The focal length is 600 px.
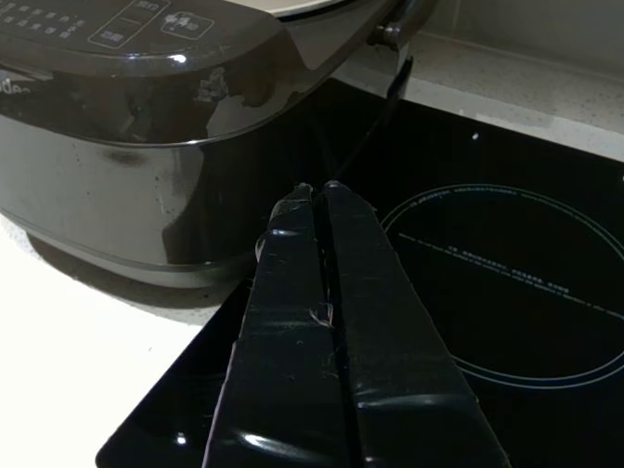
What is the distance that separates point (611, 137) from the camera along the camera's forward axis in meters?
0.55

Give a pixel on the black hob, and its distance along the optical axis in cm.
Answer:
(562, 283), 42.4 cm

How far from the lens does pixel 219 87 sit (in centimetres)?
28.2

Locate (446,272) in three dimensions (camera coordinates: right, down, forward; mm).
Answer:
(93, 28, 428)

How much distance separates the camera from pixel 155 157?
0.973ft

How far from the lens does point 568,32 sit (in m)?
0.55

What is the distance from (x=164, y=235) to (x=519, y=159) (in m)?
0.33

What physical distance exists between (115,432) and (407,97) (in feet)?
1.33

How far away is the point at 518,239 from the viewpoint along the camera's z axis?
45.4 cm

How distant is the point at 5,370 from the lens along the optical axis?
1.181ft

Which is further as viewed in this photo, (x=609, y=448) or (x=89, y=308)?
(x=89, y=308)

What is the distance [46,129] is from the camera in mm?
302

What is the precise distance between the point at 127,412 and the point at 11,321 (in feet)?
0.37

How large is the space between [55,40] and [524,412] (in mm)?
326

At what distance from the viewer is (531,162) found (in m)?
0.52

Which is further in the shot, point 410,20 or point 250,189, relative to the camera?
point 410,20

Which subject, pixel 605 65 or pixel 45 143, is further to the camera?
pixel 605 65

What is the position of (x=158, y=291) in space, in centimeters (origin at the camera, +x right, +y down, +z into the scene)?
(-10.9, 4.1, 40.9)
